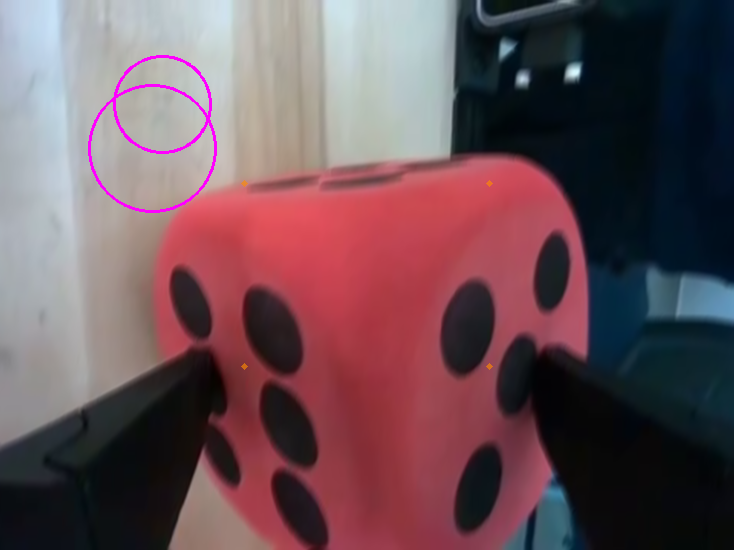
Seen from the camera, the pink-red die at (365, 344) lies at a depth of 7.4 cm.
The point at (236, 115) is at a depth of 13.1 cm.
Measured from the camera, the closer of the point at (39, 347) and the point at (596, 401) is the point at (596, 401).
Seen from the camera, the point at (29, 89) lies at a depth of 9.9 cm.
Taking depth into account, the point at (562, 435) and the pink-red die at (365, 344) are 4.6 cm apart.
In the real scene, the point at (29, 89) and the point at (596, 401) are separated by 12.5 cm, point to point.
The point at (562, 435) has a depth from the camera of 9.4 cm.
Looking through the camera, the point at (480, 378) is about 8.9 cm away.
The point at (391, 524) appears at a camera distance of 8.0 cm.
